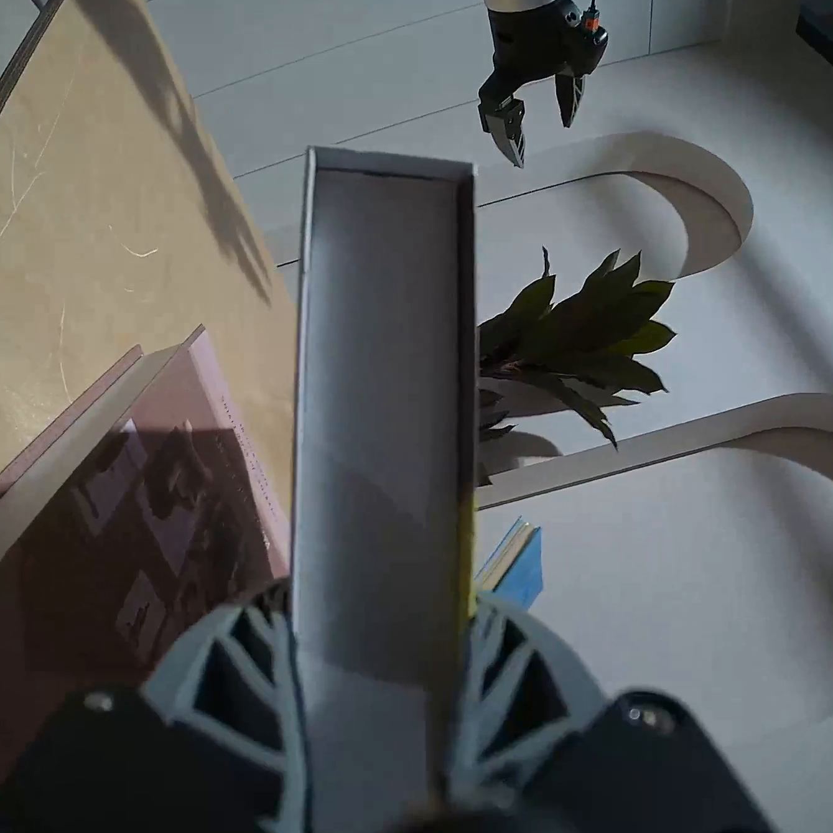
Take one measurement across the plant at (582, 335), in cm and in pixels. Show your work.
True span ≈ 35.6 cm
Opposite edges: (552, 396), (618, 266)
Span in the image = √((618 − 552)² + (396 − 266)²) = 146 px
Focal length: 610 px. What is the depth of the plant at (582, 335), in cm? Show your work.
Distance from the camera = focal length × true span ÷ span in the image = 610 × 35.6 ÷ 146 = 148.7 cm
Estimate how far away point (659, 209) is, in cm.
224.9
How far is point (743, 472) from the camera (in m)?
1.678
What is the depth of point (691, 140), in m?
2.139
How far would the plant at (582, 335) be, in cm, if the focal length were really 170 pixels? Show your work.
Distance from the camera = focal length × true span ÷ span in the image = 170 × 35.6 ÷ 146 = 41.5 cm
